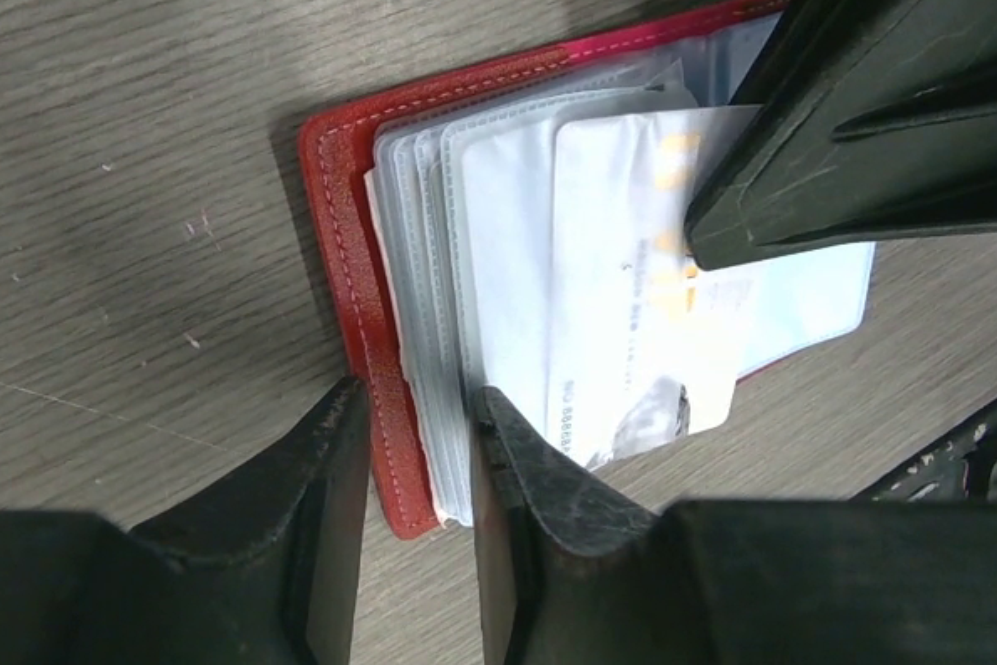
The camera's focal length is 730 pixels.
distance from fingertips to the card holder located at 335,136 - 5 cm
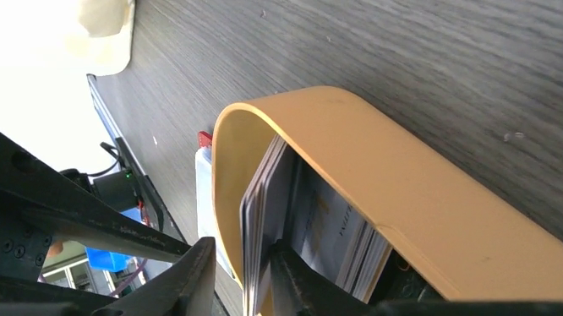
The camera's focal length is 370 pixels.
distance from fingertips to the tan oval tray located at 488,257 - 9 cm
